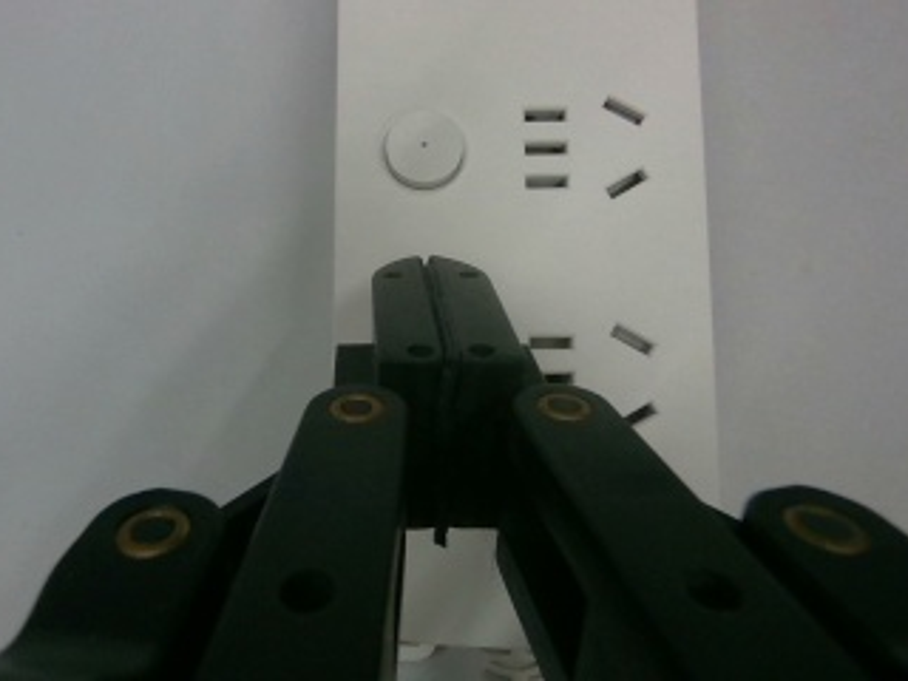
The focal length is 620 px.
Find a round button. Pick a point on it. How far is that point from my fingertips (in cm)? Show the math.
Where the fingertips would meet: pixel (438, 351), depth ≈ 11.2 cm
Round button: pixel (424, 151), depth ≈ 11.4 cm
Ahead = object depth - fingertip depth = 11.4 - 11.2 = 0.2 cm
Right of the fingertips ≈ -0.2 cm
Down from the fingertips ≈ -3.7 cm
Total distance = sqrt(ahead^2 + right^2 + down^2) = sqrt(0.2^2 + (-0.2)^2 + (-3.7)^2) = 3.7 cm
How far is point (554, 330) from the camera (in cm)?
11.1
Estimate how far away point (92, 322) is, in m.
0.15
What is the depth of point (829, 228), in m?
0.14
